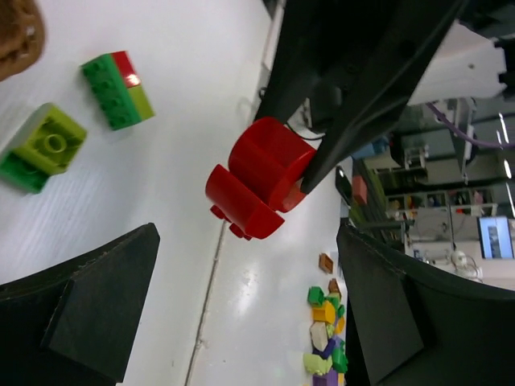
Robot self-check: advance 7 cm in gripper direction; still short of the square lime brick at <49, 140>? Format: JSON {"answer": true}
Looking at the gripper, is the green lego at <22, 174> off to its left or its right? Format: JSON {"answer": "left"}
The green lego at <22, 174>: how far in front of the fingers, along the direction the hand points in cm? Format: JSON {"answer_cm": 7.3}
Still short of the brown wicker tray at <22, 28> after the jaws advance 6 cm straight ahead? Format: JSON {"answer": true}
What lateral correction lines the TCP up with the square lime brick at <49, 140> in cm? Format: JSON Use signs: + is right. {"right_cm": -14.7}
